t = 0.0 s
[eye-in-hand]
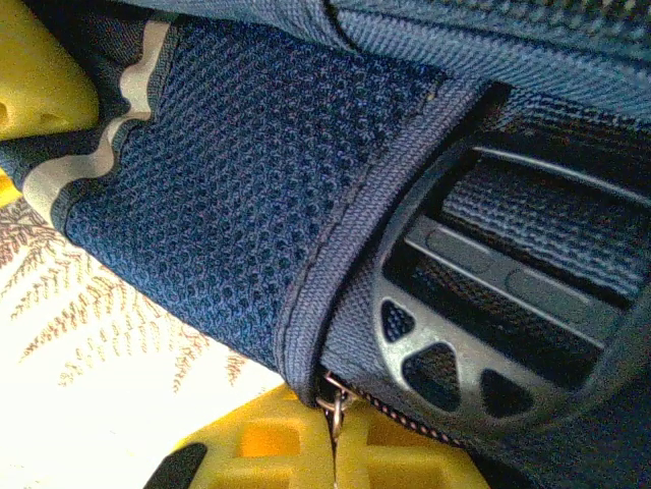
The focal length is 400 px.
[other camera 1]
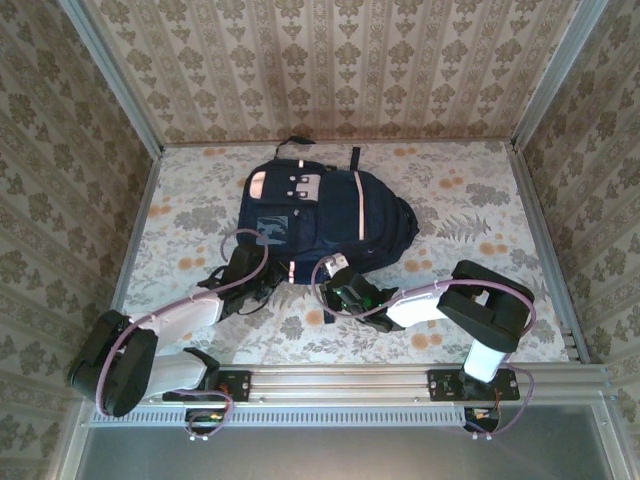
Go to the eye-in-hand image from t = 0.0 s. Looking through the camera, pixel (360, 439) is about 0.064 m away.
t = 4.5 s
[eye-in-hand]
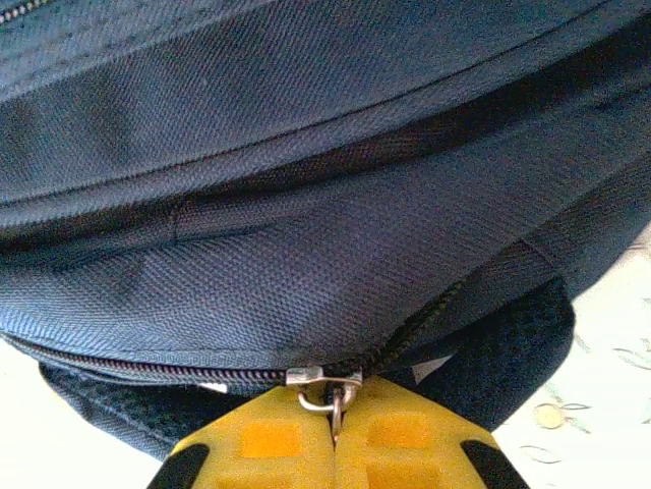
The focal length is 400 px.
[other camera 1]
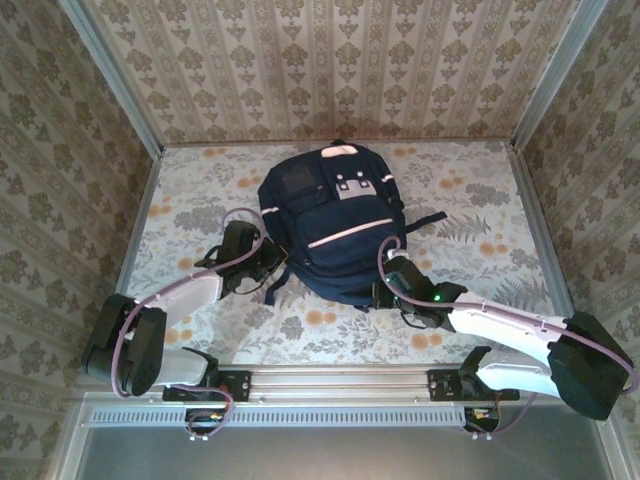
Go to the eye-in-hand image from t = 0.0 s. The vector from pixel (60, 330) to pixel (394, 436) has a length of 0.132 m.
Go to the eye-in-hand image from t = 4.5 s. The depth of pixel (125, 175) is 0.083 m.
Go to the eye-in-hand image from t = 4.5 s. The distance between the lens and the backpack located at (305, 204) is 0.080 m.
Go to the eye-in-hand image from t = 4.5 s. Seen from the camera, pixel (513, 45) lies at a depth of 0.076 m.
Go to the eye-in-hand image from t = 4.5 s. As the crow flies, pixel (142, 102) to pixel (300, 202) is 0.039 m.
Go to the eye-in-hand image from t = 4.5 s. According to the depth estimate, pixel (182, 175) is 0.082 m from the camera.
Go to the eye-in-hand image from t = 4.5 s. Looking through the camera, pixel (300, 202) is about 0.081 m away.
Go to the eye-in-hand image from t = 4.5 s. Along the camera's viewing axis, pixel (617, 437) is 0.118 m out.
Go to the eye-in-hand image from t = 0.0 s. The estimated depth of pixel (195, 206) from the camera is 0.083 m.
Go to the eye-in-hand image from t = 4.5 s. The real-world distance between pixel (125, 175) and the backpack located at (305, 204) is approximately 0.039 m.
